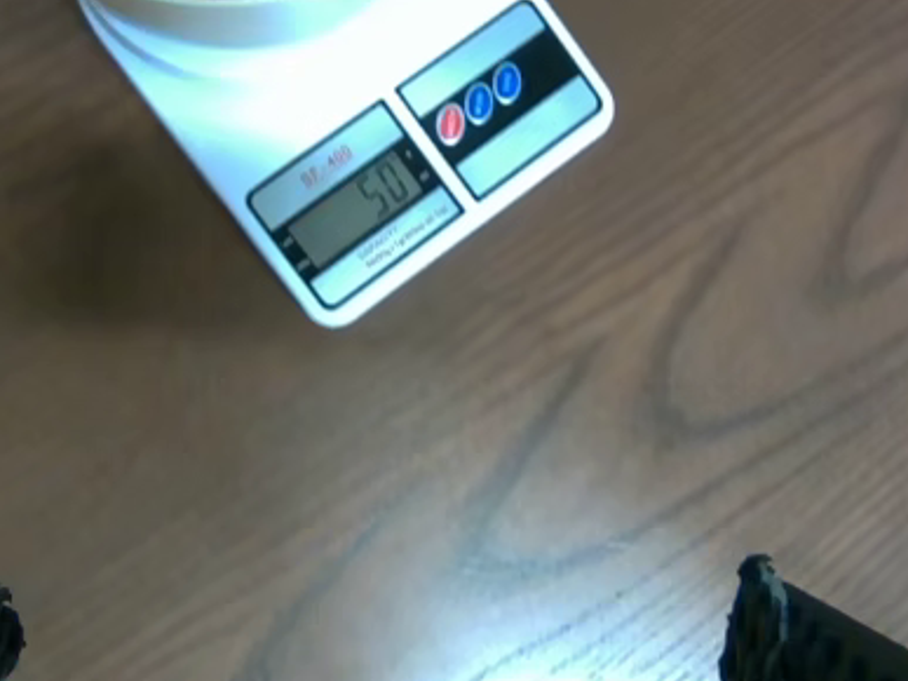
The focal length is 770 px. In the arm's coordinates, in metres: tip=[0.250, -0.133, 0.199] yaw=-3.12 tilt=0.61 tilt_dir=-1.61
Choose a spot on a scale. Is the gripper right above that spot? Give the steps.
Scale: pixel (374, 135)
Where the gripper would land: (352, 514)
Error right in the picture ~ 0.006 m
Error up in the picture ~ 0.146 m
Picture right, in the arm's axes = (cos(yaw), sin(yaw)) = (cos(-3.12), sin(-3.12)) = (-1.000, -0.022)
Picture up, in the arm's axes = (-sin(yaw), cos(yaw)) = (0.022, -1.000)
Move = error right * picture right + error up * picture up = 0.006 * (-1.000, -0.022) + 0.146 * (0.022, -1.000) = (-0.003, -0.146) m
Target = tip + move = (0.250, -0.133) + (-0.003, -0.146) = (0.247, -0.279) m
Distance to move = sqrt((-0.003)**2 + (-0.146)**2) = 0.146 m
Lined up (within 0.02 m)? 0.146 >= 0.02, so no
